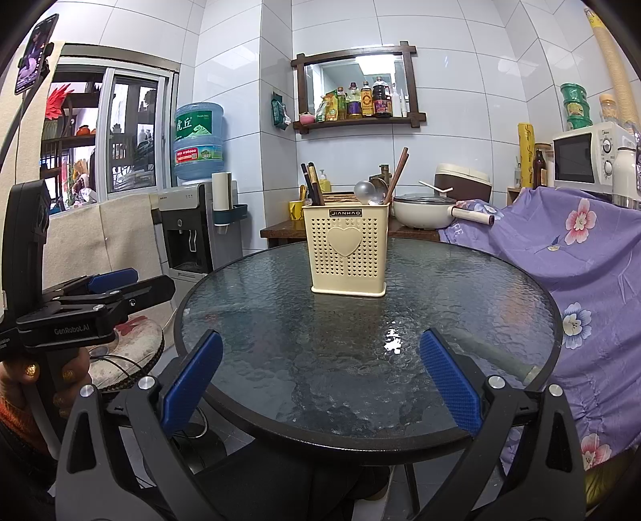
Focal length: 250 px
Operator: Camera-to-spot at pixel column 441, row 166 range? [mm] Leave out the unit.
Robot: 1054
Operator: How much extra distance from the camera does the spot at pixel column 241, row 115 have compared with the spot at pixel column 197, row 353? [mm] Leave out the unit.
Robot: 983
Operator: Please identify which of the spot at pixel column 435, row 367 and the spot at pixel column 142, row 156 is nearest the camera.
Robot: spot at pixel column 435, row 367
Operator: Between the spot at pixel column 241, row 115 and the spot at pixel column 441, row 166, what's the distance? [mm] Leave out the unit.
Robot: 1044
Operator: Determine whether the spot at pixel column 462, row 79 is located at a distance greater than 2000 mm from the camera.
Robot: No.
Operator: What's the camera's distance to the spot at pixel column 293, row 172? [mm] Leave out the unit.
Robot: 1446
